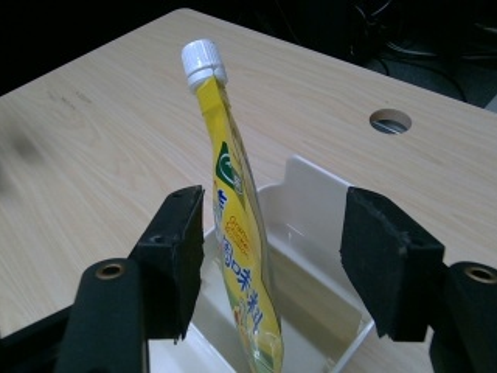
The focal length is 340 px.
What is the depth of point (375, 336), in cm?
26.5
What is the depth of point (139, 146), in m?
0.453
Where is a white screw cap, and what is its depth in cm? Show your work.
Pixel: (201, 58)
Opposite edges: (196, 40), (207, 78)
Size in pixels = sqrt((207 - 196)^2 + (78 - 40)^2) = 40 px
Real size: about 2.1 cm
Depth = focal length * real size / size in pixels = 340 * 2.1 / 40 = 17.9 cm
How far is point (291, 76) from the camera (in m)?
0.510
